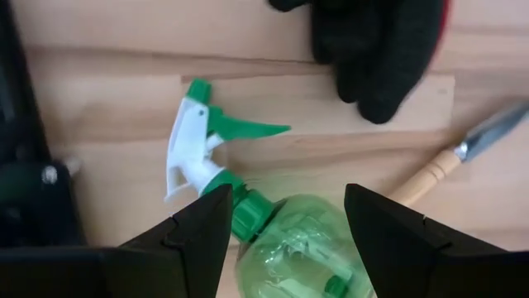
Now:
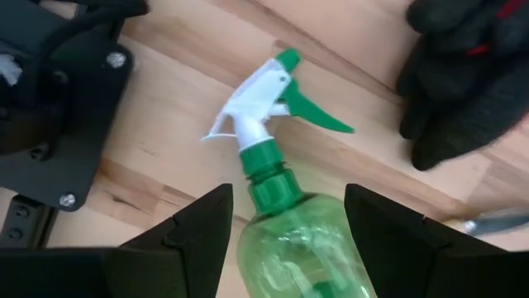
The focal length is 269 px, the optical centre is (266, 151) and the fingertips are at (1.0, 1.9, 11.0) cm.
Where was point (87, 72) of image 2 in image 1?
[34, 197]
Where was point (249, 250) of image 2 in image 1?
[244, 277]
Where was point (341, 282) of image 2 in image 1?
[346, 273]
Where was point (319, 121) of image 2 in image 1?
[255, 133]
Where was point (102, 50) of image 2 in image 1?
[35, 173]
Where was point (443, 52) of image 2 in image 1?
[336, 6]
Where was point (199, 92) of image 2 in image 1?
[143, 158]
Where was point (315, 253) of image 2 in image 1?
[310, 257]
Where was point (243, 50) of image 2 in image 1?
[160, 101]
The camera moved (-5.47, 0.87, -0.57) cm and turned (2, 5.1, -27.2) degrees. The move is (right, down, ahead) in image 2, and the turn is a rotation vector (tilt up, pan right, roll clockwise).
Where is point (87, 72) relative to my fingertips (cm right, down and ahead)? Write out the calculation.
In image 1: (34, 197)
Lens distortion: small
Without the rotation = (34, 197) rotated by (-2, -5.1, 27.2) degrees = (-8, 84)
Disparity in x = -8 - 87 = -95 px
Pixels from centre = -8 - 266 = -274 px
Depth = (focal length × move right - pixels from centre × move ahead) / disparity = (269 × (-5.47) - (-274) × (-0.57)) / (-95) = (-1471.43 - 156.18) / (-95) = -1627.61 / (-95) = 17.1 cm
Right of the camera ≈ -11.6 cm
Down from the camera ≈ -5.1 cm
Offset = (right, down, depth) - fingertips = (-11.6, -5.1, 17.1) - (1.0, 1.9, 11.0) = (-12.6, -7.0, 6.1) cm
Between the fingers? no
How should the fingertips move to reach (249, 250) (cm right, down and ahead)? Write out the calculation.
In image 1: (244, 277)
Lens distortion: small
Without the rotation = (244, 277) rotated by (-2, -5.1, 27.2) degrees = (160, 260)
Disparity in x = 160 - 249 = -89 px
Pixels from centre = 160 - 266 = -106 px
Depth = (focal length × move right - pixels from centre × move ahead) / disparity = (269 × (-5.47) - (-106) × (-0.57)) / (-89) = (-1471.43 - 60.42) / (-89) = -1531.85 / (-89) = 17.2 cm
Right of the camera = (x - centre x) × depth / focal length = (249 - 266) × 17.2 / 269 = -1.1 cm
Down from the camera = (y - centre y) × depth / focal length = (250 - 151) × 17.2 / 269 = 6.3 cm
Offset = (right, down, depth) - fingertips = (-1.1, 6.3, 17.2) - (1.0, 1.9, 11.0) = (-2.1, 4.4, 6.2) cm
Between the fingers? no
